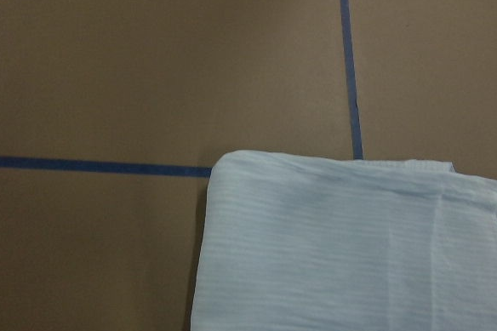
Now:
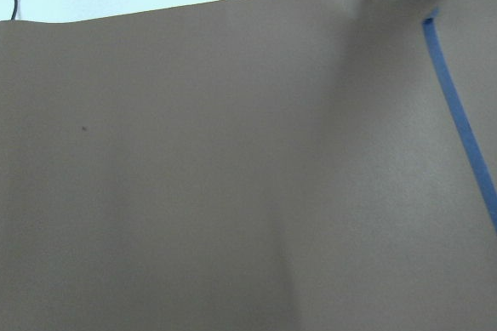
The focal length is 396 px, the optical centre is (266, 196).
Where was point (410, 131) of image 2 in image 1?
out of view
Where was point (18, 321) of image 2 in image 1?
[35, 20]
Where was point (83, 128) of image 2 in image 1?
out of view
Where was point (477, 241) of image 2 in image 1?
[331, 42]
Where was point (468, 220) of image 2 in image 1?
[330, 31]
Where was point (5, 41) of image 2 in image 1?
out of view
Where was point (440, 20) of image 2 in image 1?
out of view
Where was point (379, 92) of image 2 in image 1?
out of view
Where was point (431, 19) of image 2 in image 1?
out of view
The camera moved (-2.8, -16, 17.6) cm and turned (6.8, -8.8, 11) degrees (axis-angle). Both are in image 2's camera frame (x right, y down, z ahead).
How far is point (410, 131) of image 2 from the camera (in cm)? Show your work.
Match in image 1: out of view, so can't triangulate
Depth by eye ~ 28.7 cm
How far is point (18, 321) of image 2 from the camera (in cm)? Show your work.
Match in image 1: (35, 20)
Lens distortion: small
Corrected for the turn = (35, 20) rotated by (-6.8, 8.8, -11) degrees = (95, 120)
Shift in y = 120 - 321 = -201 px
Pixels from centre = 120 - 196 = -76 px
Depth = (focal length * move down - pixels from centre * move ahead) / shift = (396 * (-16) - (-76) * 17.6) / (-201) = (-6336 - (-1337.6)) / (-201) = -4998.4 / (-201) = 24.9 cm
